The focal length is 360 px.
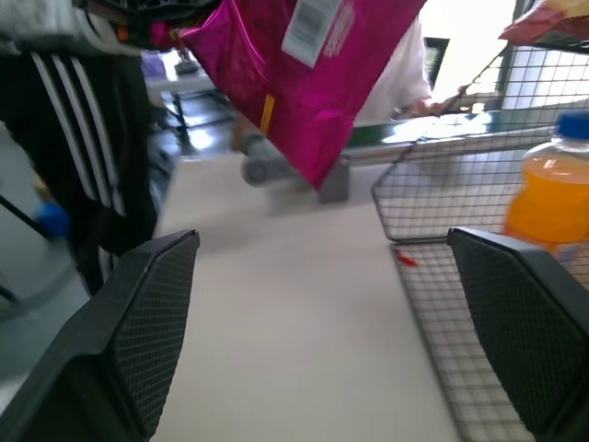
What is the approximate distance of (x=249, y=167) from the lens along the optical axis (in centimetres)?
45.4

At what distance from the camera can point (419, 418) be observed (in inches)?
9.64

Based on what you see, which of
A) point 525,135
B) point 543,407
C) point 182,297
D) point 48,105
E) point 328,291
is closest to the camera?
point 543,407

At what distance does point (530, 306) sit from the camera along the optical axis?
67 millimetres

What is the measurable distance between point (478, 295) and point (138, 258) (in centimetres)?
7.8

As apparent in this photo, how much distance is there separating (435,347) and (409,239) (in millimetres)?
147

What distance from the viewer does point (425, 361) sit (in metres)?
0.282

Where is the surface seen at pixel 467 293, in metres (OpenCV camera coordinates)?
(0.045, 0.019, 0.093)

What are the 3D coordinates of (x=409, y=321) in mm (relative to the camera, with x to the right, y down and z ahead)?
(103, 89, 317)

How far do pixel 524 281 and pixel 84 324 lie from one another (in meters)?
0.079

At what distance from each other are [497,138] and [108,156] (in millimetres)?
695

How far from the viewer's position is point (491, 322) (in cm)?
8.0

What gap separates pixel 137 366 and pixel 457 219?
45.2 cm

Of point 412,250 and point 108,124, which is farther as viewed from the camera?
point 108,124

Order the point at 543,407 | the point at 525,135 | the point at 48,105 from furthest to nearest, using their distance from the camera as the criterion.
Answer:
the point at 48,105
the point at 525,135
the point at 543,407

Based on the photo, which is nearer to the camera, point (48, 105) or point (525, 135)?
point (525, 135)

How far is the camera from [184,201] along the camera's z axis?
533 mm

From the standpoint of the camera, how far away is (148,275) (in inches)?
2.71

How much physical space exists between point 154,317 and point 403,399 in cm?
24.2

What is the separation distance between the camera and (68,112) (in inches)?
26.77

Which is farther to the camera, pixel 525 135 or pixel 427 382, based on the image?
pixel 525 135

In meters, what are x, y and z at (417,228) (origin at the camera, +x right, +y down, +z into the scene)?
(0.152, 0.010, 0.438)

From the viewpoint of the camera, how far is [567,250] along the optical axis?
29.5 cm
